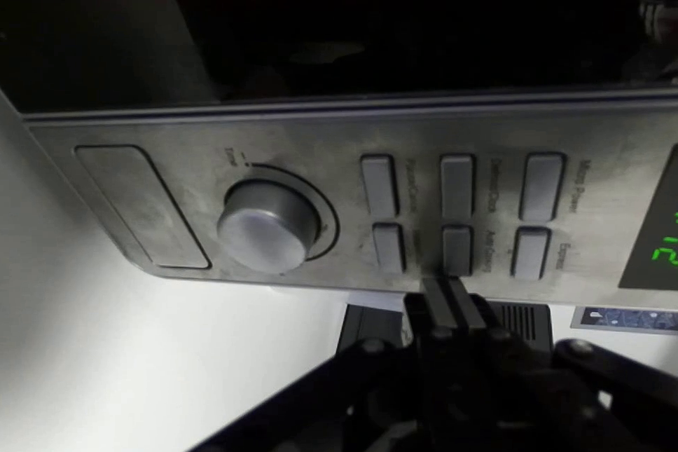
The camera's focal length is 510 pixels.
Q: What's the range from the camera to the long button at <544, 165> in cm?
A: 12.6
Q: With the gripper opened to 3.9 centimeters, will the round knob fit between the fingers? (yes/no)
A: Yes
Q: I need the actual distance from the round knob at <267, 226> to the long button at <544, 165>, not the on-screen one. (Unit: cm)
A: 7.7
